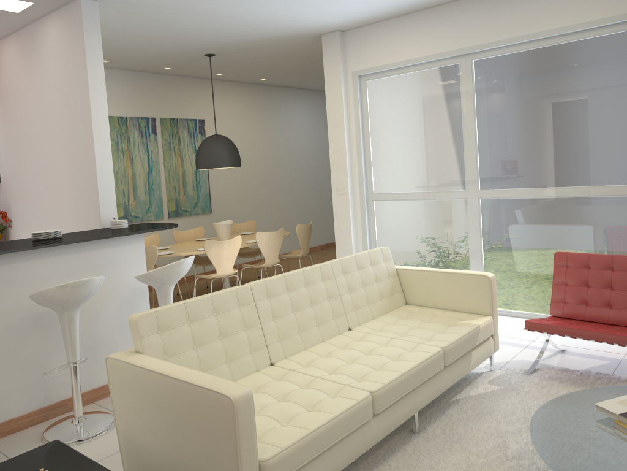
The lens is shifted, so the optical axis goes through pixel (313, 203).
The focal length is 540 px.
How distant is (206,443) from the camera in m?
2.22

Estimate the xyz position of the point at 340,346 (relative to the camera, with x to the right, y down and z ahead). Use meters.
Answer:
(0.18, 0.93, 3.52)

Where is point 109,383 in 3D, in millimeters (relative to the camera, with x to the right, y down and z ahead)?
(-1020, 898, 2707)

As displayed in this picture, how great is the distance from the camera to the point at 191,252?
6.44m

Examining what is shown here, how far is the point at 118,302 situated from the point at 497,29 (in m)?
4.20

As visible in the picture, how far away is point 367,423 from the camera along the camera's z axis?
2749mm

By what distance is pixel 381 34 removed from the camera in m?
6.04

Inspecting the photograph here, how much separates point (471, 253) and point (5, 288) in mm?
4207

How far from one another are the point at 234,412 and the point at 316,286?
167 centimetres

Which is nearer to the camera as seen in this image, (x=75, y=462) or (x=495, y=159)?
(x=75, y=462)

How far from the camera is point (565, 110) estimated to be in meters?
4.94

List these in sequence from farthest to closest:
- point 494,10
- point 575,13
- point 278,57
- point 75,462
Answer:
point 278,57 → point 494,10 → point 575,13 → point 75,462

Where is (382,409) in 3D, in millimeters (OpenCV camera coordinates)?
(357, 1067, 2812)

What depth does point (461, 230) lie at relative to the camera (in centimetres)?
569

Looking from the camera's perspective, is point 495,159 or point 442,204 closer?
point 495,159

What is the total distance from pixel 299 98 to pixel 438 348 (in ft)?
25.4

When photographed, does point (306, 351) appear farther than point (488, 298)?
No

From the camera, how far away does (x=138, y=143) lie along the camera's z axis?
7762mm

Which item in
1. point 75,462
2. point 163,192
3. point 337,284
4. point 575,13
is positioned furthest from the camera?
point 163,192

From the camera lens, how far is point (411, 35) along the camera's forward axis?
580cm

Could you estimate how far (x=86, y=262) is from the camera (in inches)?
156

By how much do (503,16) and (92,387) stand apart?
4.79m

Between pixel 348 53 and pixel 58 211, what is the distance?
3.58 meters
